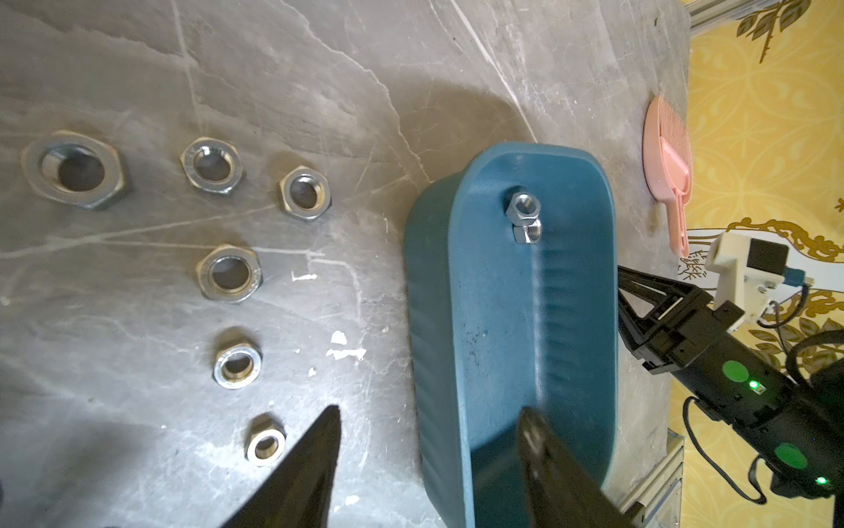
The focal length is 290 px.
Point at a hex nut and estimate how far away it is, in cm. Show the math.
Position in the image: (523, 210)
Endpoints: (523, 192), (523, 225)
Span in pixels = 225 - 192 = 33 px
Actual span ≈ 2.5 cm
Distance from the camera = focal length * actual span / span in pixels = 290 * 2.5 / 33 = 22.0 cm
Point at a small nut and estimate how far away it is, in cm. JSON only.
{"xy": [212, 166], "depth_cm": 13.5}
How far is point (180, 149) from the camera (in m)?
0.13
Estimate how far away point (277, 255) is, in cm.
15.2
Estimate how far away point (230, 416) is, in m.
0.14
